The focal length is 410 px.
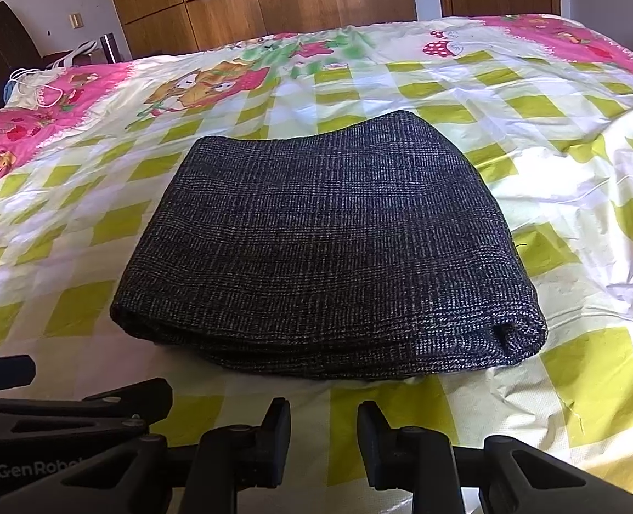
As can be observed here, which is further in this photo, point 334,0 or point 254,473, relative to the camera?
point 334,0

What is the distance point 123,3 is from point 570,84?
2477 mm

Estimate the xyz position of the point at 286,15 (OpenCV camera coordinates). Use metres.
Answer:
(-0.166, -1.383, 2.027)

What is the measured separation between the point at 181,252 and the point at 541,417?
0.682 feet

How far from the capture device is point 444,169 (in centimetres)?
28.2

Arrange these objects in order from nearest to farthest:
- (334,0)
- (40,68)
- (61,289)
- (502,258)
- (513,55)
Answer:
(502,258), (61,289), (513,55), (40,68), (334,0)

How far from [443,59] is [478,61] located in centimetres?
6.6

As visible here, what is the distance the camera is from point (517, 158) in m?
0.316

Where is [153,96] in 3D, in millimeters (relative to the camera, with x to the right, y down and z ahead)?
(-352, -364, 804)

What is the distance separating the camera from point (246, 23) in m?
2.057

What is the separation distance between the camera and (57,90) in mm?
1087

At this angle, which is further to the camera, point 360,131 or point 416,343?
point 360,131

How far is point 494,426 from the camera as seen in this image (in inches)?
6.20

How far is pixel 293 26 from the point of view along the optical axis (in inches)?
81.44

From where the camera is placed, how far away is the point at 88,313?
27.1 cm

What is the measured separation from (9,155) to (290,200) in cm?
86.9

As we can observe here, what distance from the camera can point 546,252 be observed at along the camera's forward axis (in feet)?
0.770

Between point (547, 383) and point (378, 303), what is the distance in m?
0.092

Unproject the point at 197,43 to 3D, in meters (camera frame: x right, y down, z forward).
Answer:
(-0.694, -1.292, 2.126)

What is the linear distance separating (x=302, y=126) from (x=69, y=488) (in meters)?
0.432

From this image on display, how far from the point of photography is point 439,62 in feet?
1.925

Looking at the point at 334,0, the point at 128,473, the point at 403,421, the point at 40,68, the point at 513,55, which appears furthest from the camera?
the point at 334,0

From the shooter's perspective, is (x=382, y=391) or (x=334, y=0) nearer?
(x=382, y=391)
